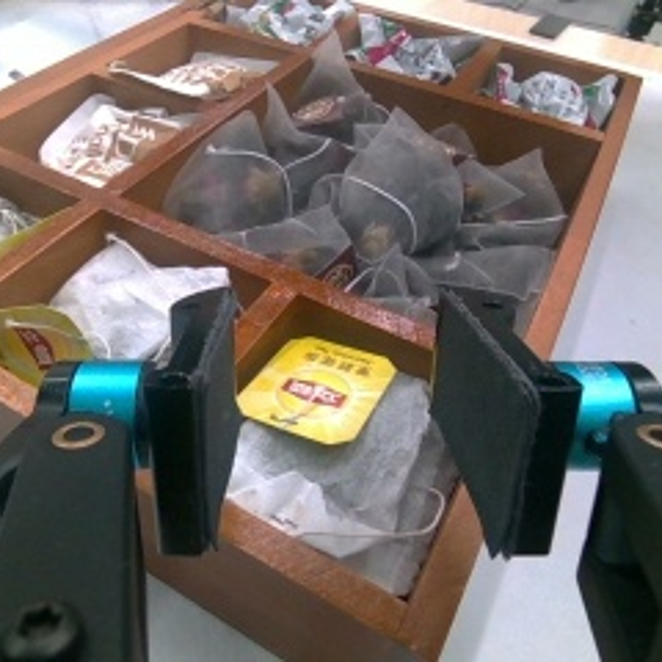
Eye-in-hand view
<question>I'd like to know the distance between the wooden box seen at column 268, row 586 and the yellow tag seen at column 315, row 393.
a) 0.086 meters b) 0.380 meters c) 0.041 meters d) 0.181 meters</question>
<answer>c) 0.041 meters</answer>
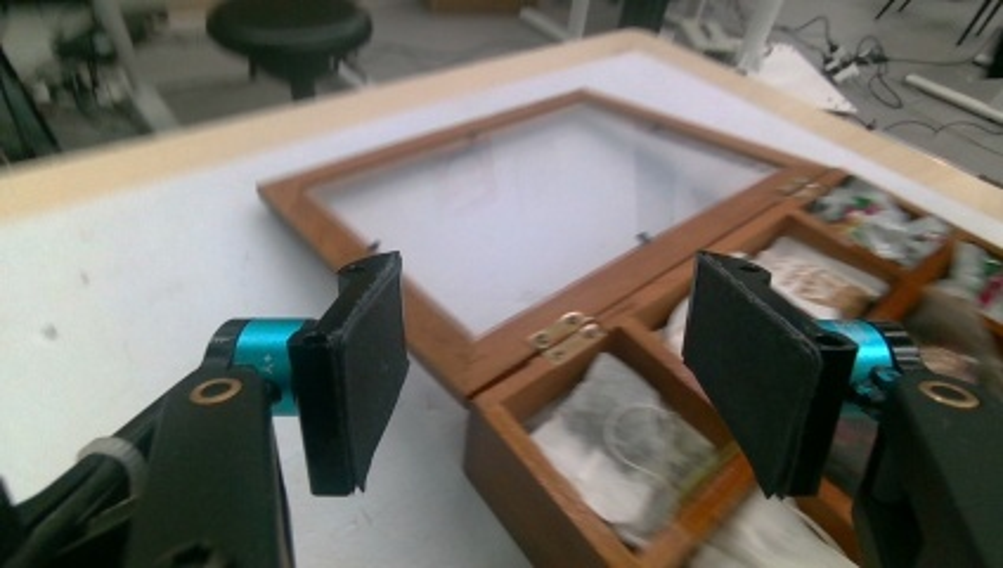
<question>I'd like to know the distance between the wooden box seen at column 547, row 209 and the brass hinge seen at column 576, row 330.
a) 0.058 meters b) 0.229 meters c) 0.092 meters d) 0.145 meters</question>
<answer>d) 0.145 meters</answer>
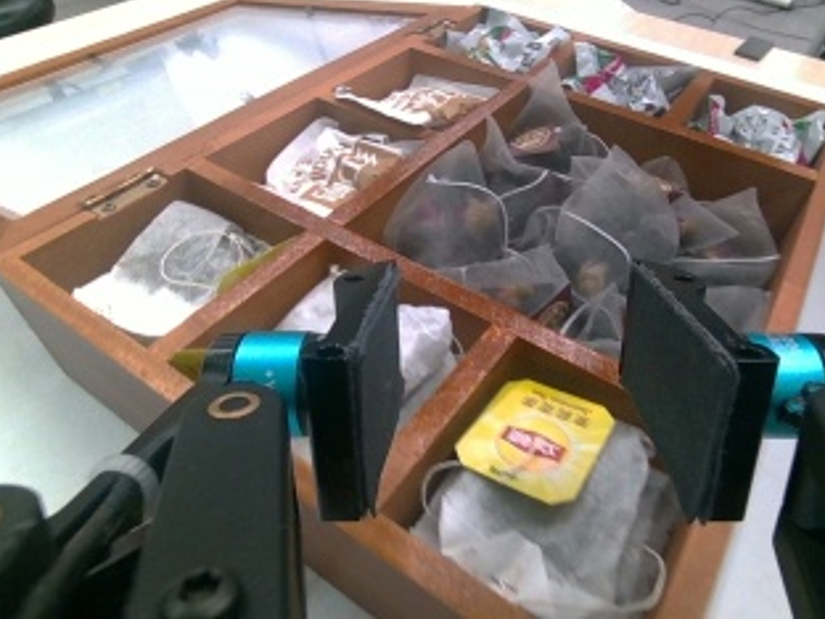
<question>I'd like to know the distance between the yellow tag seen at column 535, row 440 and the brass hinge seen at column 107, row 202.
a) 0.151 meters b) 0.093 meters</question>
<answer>a) 0.151 meters</answer>
